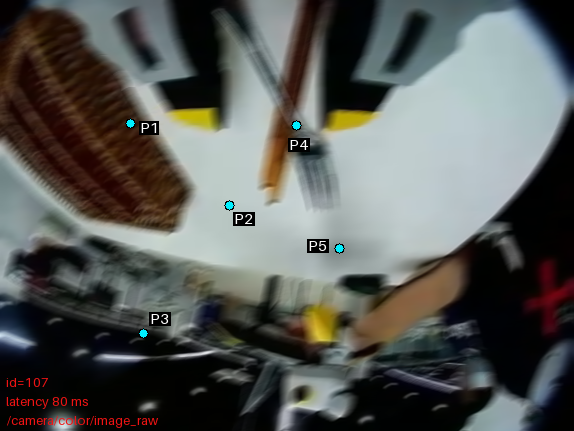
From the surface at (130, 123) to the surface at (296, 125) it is 12.8 centimetres.
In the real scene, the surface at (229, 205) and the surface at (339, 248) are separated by 16.8 centimetres, point to point.
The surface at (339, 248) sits 30.2 centimetres from the camera.
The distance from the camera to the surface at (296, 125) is 13.1 centimetres.
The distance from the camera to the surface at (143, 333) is 399.8 centimetres.
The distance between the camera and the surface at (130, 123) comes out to 12.0 centimetres.
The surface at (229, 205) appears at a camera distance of 24.2 centimetres.
